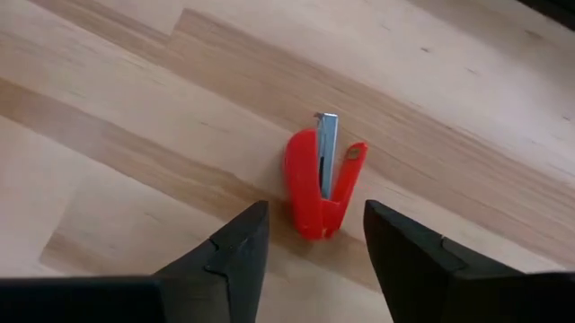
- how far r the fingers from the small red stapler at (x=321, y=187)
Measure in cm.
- 1.0 centimeters
